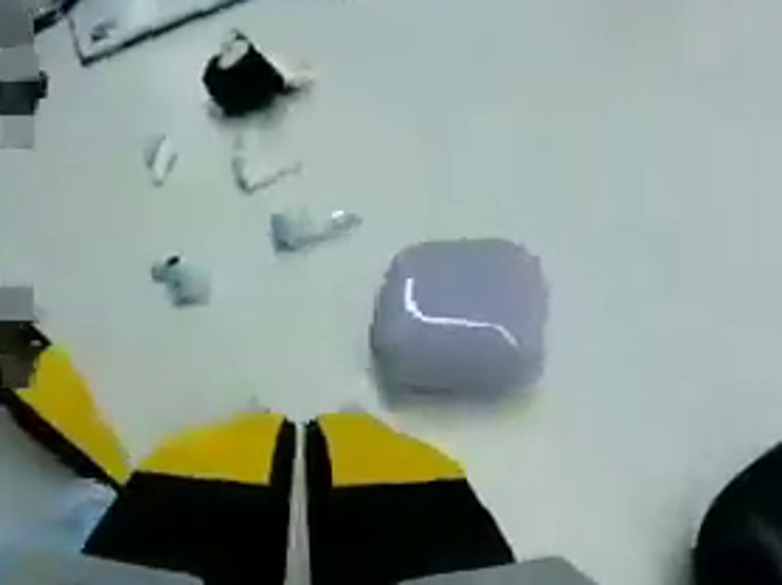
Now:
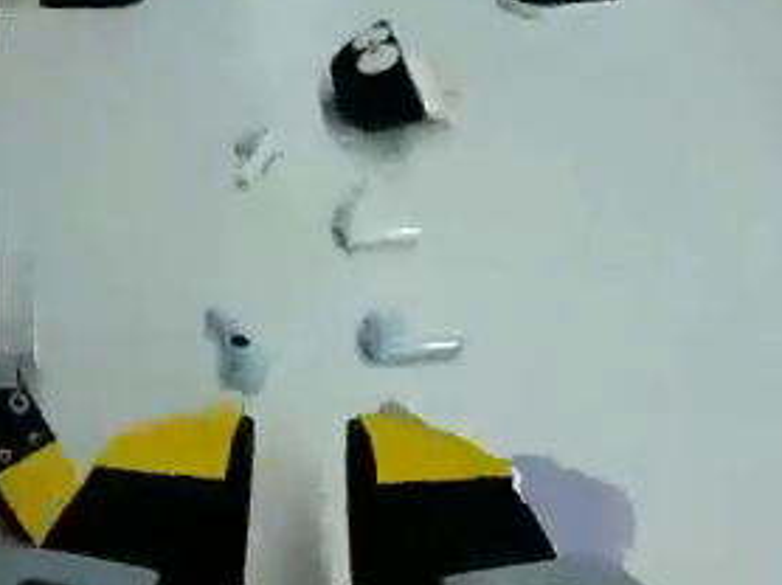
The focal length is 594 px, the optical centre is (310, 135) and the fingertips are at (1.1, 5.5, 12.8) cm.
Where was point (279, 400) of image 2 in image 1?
[225, 308]
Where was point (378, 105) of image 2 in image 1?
[246, 92]
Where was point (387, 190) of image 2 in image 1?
[269, 149]
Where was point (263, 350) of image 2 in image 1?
[198, 270]
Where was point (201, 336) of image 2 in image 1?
[151, 281]
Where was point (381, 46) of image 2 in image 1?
[233, 44]
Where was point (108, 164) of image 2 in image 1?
[50, 210]
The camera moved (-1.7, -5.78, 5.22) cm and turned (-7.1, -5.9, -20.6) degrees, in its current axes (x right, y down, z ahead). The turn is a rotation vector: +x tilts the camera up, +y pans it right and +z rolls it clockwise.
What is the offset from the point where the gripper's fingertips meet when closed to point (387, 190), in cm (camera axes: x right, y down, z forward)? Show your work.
Same point in image 1: (269, 149)
Lens distortion: small
With the camera's turn undone = (269, 149) rotated by (7.1, 5.9, 20.6) degrees = (340, 72)
Shift in y = 72 − 190 = -118 px
Pixels from centre = 72 − 135 = -63 px
Depth = (focal length × move down − pixels from centre × move ahead) ÷ shift = (594 × (-5.78) − (-63) × 5.22) ÷ (-118) = (-3433.32 − (-328.86)) ÷ (-118) = -3104.46 ÷ (-118) = 26.3 cm
Right of the camera = (x − centre x) × depth ÷ focal length = (387 − 310) × 26.3 ÷ 594 = 3.4 cm
Down from the camera = (y − centre y) × depth ÷ focal length = (190 − 135) × 26.3 ÷ 594 = 2.4 cm
Offset = (right, down, depth) − fingertips = (3.4, 2.4, 26.3) − (1.1, 5.5, 12.8) = (2.3, -3.1, 13.5) cm
Between the fingers? no
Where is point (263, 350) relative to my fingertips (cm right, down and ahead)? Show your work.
Same point in image 1: (198, 270)
Lens distortion: small
With the camera's turn undone = (198, 270) rotated by (7.1, 5.9, 20.6) degrees = (234, 159)
Shift in y = 159 − 350 = -191 px
Pixels from centre = 159 − 135 = 24 px
Depth = (focal length × move down − pixels from centre × move ahead) ÷ shift = (594 × (-5.78) − 24 × 5.22) ÷ (-191) = (-3433.32 − 125.28) ÷ (-191) = -3558.6 ÷ (-191) = 18.6 cm
Right of the camera ≈ -1.5 cm
Down from the camera ≈ 7.1 cm
Offset = (right, down, depth) − fingertips = (-1.5, 7.1, 18.6) − (1.1, 5.5, 12.8) = (-2.6, 1.6, 5.8) cm
Between the fingers? no
